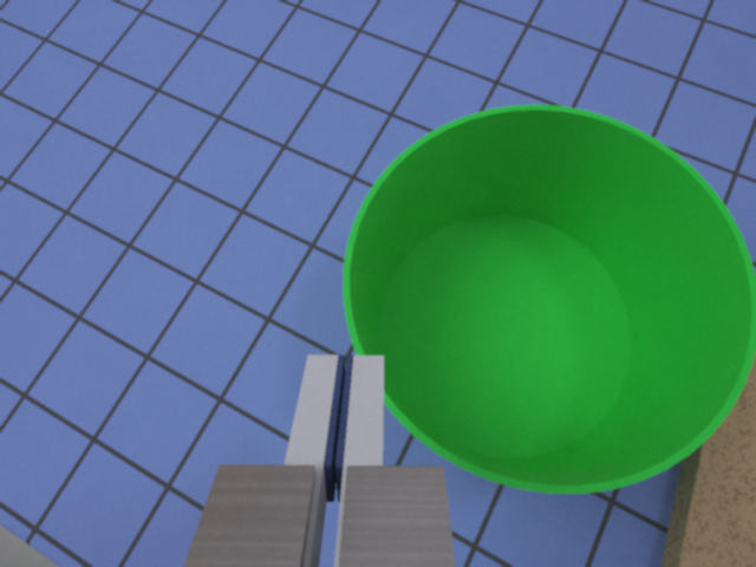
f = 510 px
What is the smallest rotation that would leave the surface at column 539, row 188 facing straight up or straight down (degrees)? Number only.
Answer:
84
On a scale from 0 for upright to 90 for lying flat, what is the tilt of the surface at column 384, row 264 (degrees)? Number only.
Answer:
7
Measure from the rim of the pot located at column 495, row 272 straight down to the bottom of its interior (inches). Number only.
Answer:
3.2
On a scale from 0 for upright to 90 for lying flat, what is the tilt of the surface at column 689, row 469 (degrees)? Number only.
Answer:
0
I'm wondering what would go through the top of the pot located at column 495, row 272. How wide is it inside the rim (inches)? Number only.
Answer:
5.3
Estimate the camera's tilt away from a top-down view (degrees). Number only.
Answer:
18
